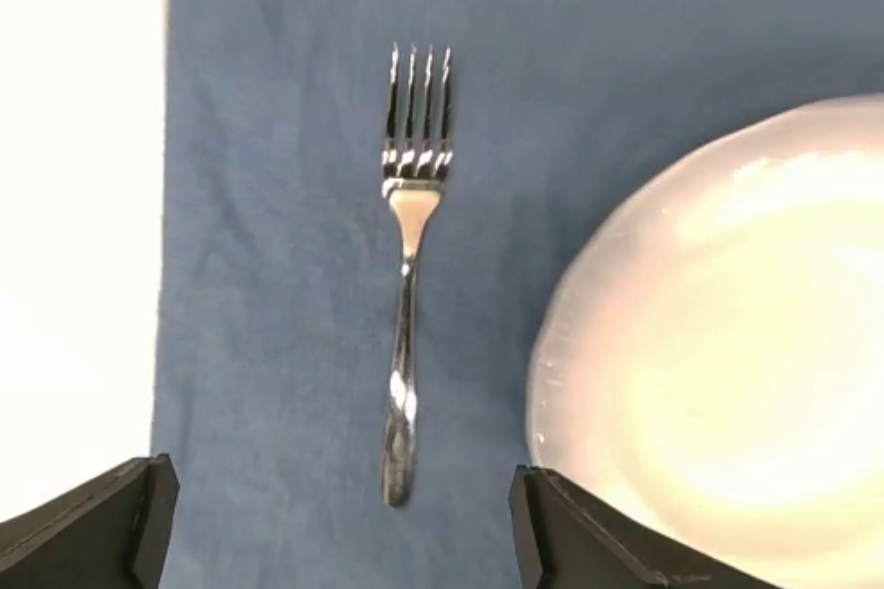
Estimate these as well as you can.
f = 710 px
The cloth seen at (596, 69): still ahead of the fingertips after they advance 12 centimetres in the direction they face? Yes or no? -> Yes
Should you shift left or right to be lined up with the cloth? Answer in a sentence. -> To line up with the cloth, the gripper must shift right.
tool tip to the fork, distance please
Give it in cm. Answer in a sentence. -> The gap from the gripper tips to the fork is around 17.0 centimetres.
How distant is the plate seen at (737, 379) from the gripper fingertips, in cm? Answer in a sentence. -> The plate sits 21.7 centimetres from the gripper's fingertips.
